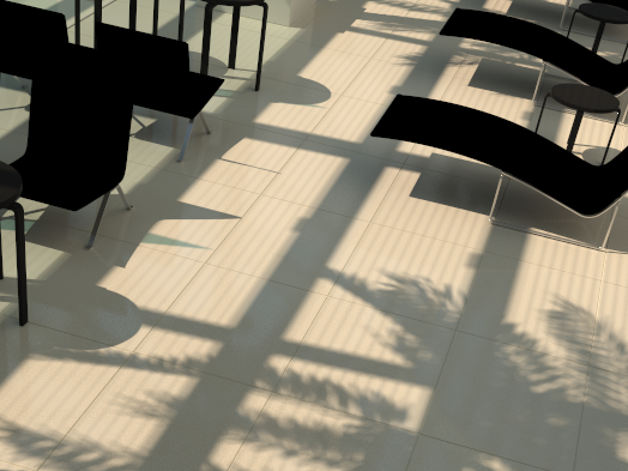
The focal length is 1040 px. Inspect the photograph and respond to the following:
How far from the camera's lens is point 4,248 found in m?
6.58

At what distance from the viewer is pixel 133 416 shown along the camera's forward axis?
526 centimetres

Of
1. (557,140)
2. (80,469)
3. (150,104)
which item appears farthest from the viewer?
(557,140)

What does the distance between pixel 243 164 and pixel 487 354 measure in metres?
2.74

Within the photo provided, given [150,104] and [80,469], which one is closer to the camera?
[80,469]

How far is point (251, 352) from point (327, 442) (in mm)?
865

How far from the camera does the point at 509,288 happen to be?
23.1ft

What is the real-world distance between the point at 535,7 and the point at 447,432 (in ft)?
28.2

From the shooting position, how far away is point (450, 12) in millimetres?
12452

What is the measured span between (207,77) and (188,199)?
1481mm

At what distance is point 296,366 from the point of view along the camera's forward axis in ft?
19.3

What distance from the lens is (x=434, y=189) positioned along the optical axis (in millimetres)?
8241

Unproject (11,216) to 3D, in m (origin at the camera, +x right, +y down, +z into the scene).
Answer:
(-1.98, -0.12, 6.96)

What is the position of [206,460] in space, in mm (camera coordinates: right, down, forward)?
(-527, 1092, 5032)

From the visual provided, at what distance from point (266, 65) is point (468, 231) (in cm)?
327

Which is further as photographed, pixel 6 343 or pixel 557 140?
pixel 557 140

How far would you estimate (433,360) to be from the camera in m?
6.13

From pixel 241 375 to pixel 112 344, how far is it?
0.75 m

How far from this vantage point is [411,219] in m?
7.73

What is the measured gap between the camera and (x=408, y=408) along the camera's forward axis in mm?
5667

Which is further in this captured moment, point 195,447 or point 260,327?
point 260,327

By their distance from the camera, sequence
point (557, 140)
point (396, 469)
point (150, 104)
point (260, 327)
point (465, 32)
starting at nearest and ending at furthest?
point (396, 469) → point (260, 327) → point (150, 104) → point (557, 140) → point (465, 32)

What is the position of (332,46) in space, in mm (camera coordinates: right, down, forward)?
(171, -1792, 10883)
